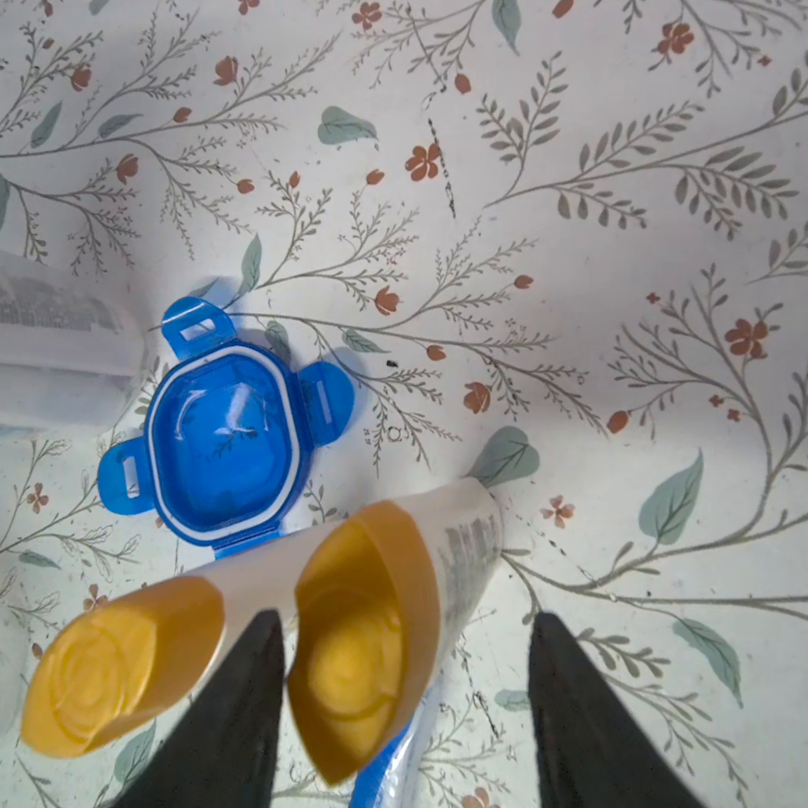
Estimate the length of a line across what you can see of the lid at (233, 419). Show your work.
Physical span ≈ 8.6 cm
Edges: (182, 537), (264, 350)
Span in pixels = sqrt((264 - 182)^2 + (537 - 350)^2) = 204 px
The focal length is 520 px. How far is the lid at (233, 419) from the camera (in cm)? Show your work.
Distance from the camera = focal length * physical span / span in pixels = 520 * 8.6 / 204 = 21.9 cm
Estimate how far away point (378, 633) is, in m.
0.088
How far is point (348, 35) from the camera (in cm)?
25.5
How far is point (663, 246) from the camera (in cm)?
19.6
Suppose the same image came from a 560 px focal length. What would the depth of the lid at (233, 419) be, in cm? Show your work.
Distance from the camera = focal length * physical span / span in pixels = 560 * 8.6 / 204 = 23.6 cm
